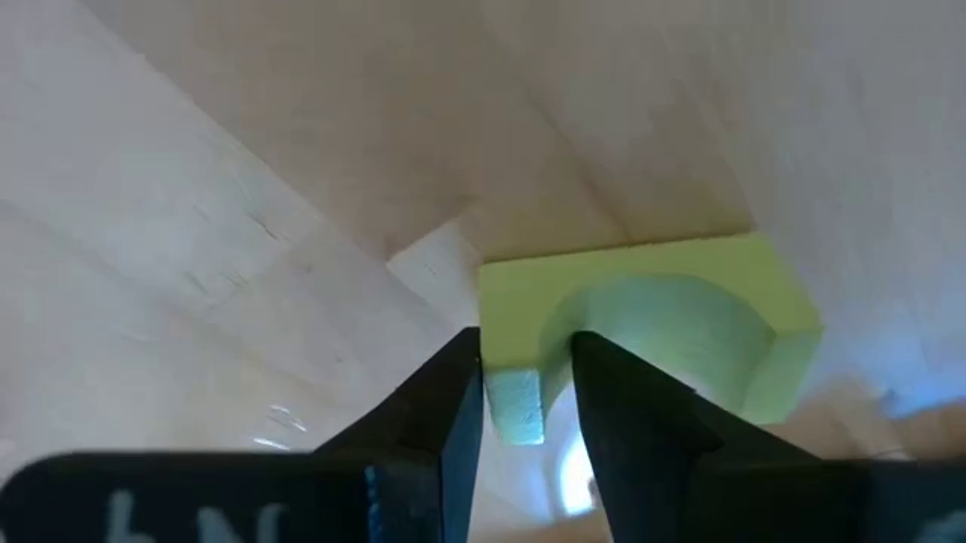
(1) For a student exercise: find the displacement, in the gripper frame, from the fingertips to the light green arch near (649, 340). Use cm.
Solution: Go 2.6cm to the right, 0.3cm up and 0.1cm forward.
